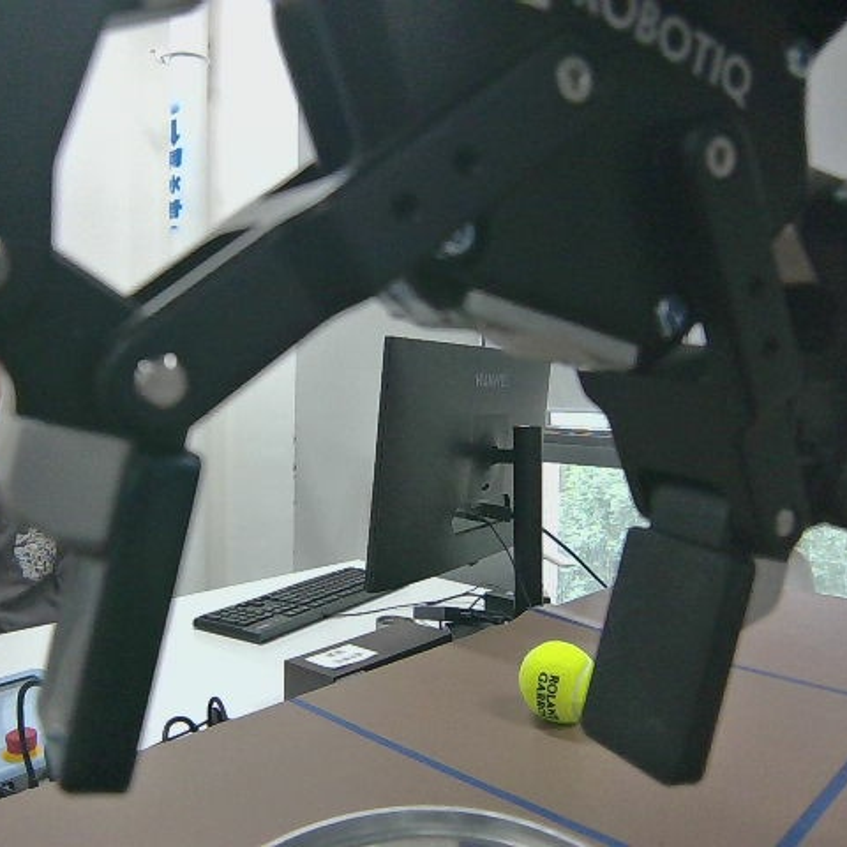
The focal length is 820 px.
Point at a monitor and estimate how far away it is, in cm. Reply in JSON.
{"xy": [461, 413], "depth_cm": 113.4}
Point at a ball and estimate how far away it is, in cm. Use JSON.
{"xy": [554, 671], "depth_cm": 69.6}
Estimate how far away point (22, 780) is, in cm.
75.3
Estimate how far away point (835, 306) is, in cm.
13.7
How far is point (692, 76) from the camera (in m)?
0.11
